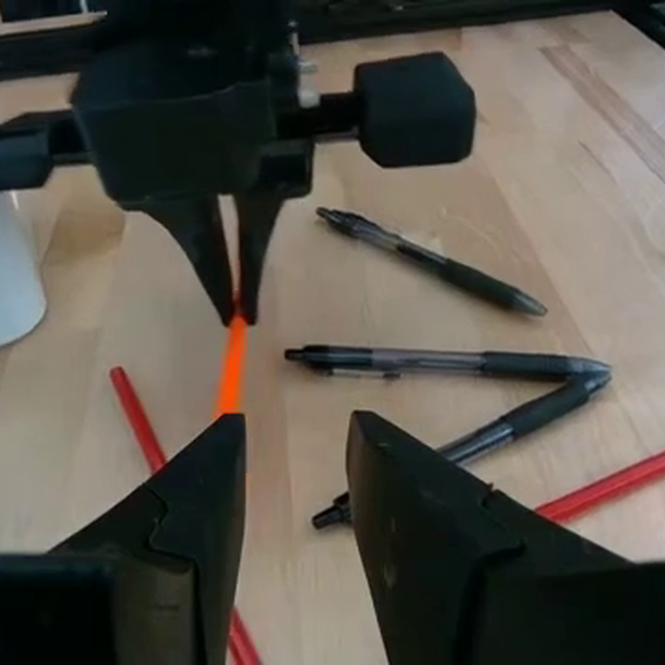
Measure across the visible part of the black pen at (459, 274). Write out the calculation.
Physical span ≈ 13.9 cm
Opposite edges: (319, 209), (543, 314)
Span in the image = √((543 − 319)² + (314 − 209)²) = 247 px
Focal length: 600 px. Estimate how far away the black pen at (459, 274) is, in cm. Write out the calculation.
Depth = focal length × physical span ÷ span in the image = 600 × 13.9 ÷ 247 = 33.8 cm
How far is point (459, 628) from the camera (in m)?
0.064
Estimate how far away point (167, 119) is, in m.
0.161
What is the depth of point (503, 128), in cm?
42.0
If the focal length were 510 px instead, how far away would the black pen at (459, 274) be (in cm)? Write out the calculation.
Depth = focal length × physical span ÷ span in the image = 510 × 13.9 ÷ 247 = 28.7 cm
